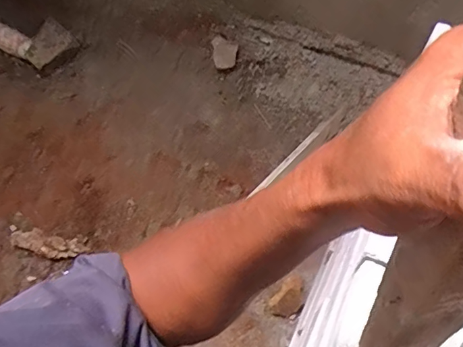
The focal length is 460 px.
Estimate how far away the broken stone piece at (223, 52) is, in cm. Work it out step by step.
Edges: (219, 35), (219, 70)
Real size ≈ 12.6 cm
Size in pixels = 70 − 35 = 35 px
Distance = focal length × real size / size in pixels = 460 × 12.6 / 35 = 165.6 cm
